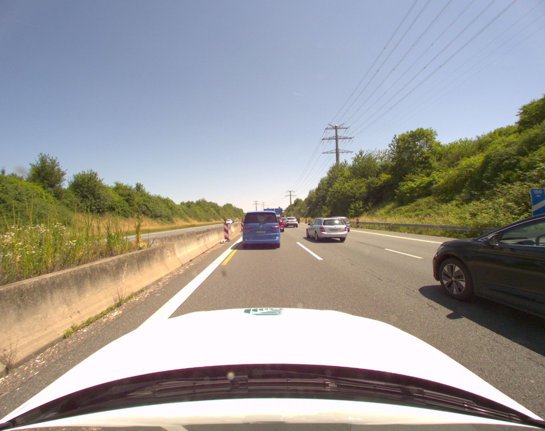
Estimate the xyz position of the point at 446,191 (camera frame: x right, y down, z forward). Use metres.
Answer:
(17.62, -2.43, 25.75)

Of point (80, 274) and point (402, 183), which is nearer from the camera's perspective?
point (80, 274)

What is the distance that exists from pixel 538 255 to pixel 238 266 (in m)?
6.34

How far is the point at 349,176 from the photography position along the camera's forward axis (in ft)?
164

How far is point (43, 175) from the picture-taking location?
101 ft

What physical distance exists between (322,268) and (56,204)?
122 ft

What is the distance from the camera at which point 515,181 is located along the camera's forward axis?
1827 centimetres

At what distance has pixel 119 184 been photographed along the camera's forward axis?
50903 millimetres

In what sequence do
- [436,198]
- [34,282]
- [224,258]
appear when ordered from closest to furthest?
[34,282]
[224,258]
[436,198]

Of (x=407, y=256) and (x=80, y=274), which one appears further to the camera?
(x=407, y=256)

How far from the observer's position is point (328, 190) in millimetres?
68278

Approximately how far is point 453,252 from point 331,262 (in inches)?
153

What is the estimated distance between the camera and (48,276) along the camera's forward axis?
9.93 feet

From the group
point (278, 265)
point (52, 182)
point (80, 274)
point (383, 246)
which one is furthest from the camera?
point (52, 182)

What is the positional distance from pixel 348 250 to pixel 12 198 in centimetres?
3359

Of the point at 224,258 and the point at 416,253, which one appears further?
the point at 416,253

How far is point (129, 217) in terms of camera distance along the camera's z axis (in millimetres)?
48591

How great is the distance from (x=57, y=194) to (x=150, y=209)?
1008 inches

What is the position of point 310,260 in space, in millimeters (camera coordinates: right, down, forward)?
(1311, 1545, 8573)

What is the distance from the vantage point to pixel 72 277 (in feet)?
11.0

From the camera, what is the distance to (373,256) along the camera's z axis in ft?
30.0

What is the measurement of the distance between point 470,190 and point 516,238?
903 inches

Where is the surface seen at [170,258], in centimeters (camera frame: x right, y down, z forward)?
(-301, 123, 698)
